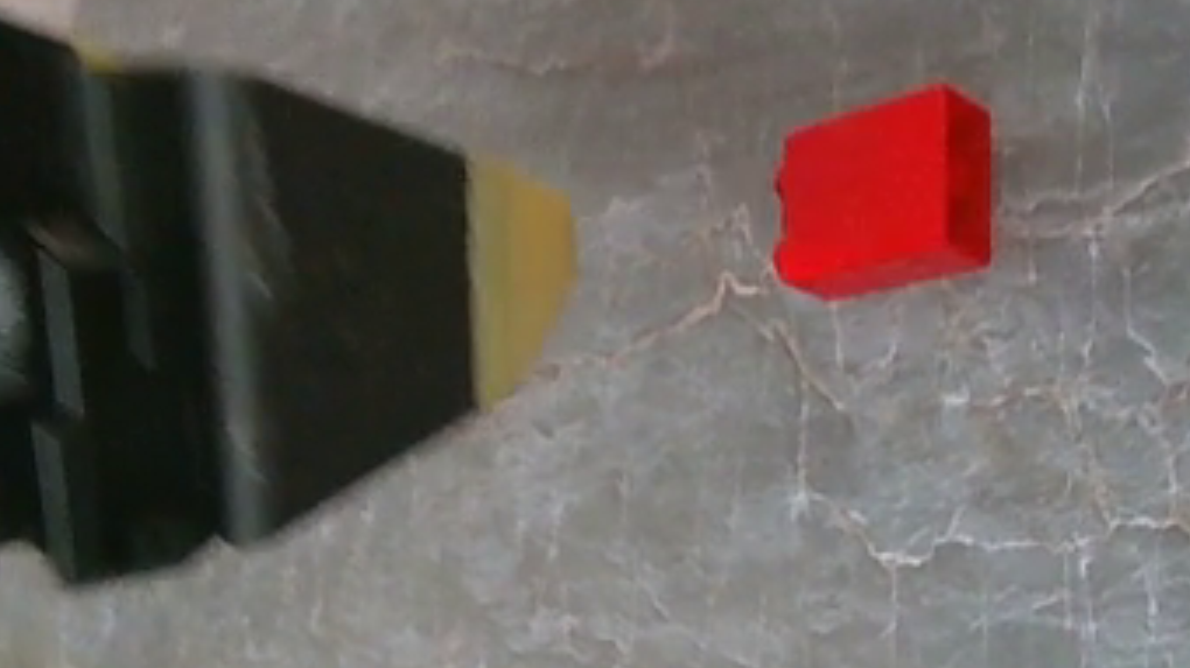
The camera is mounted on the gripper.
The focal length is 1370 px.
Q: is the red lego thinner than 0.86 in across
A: Nope.
